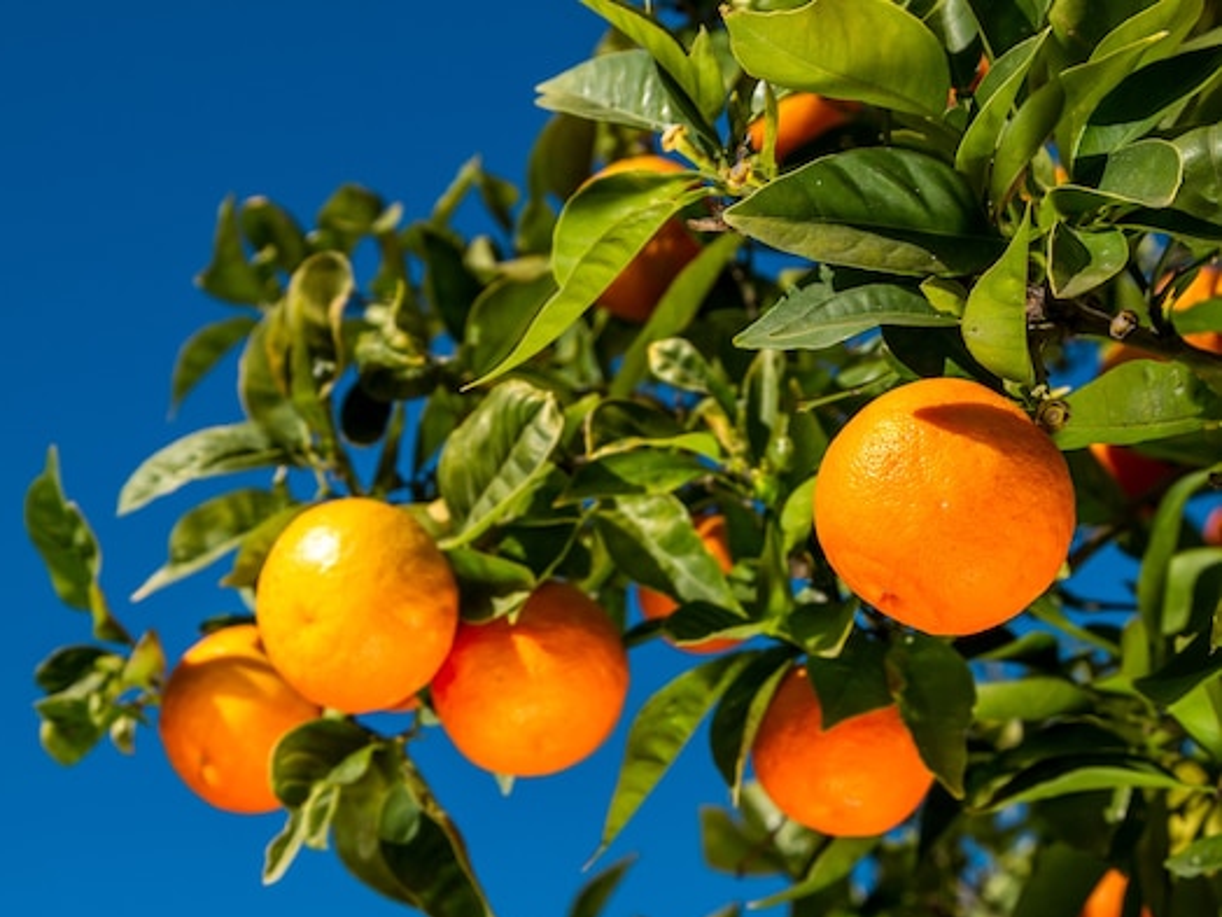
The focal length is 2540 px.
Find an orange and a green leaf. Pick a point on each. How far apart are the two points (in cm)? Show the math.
Orange: at (945, 507), depth: about 73.0 cm
Green leaf: at (873, 215), depth: about 71.9 cm
Offset in the image plane: about 8.5 cm
Depth offset = 73.0 - 71.9 = 1.1 cm
Distance = sqrt(offset in the image plane^2 + depth offset^2) = sqrt(8.5^2 + 1.1^2) = 8.6 cm
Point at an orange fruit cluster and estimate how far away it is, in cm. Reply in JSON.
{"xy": [388, 656], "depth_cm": 87.9}
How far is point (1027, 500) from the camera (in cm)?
72.9
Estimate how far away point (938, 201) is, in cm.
72.8
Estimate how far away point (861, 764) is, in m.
0.889
